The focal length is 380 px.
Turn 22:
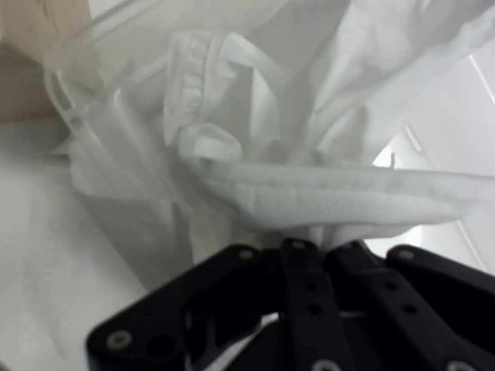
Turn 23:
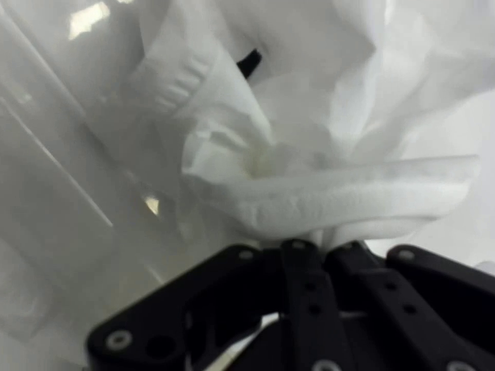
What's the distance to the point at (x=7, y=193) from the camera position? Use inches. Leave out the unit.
7.4
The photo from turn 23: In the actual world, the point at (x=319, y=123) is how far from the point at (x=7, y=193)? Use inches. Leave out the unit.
6.3
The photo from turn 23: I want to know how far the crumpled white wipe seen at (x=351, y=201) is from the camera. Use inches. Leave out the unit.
4.8
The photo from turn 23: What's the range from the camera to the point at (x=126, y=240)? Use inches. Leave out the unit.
8.4
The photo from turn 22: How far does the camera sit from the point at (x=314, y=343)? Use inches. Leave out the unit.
3.0
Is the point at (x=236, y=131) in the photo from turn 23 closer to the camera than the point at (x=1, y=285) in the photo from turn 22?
Yes.
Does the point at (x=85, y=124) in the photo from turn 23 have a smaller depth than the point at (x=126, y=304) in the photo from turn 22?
Yes.
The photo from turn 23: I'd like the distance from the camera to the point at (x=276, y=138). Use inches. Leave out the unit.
5.7
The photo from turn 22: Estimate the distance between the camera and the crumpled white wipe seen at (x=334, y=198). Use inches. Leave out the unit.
4.8
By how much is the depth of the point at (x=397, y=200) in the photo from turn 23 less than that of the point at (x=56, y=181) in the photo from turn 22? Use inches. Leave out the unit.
4.3
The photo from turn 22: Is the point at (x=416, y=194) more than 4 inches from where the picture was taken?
Yes.
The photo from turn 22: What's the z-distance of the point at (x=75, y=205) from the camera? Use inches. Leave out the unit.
9.3
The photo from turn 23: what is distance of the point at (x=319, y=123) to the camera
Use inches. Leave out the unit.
5.4
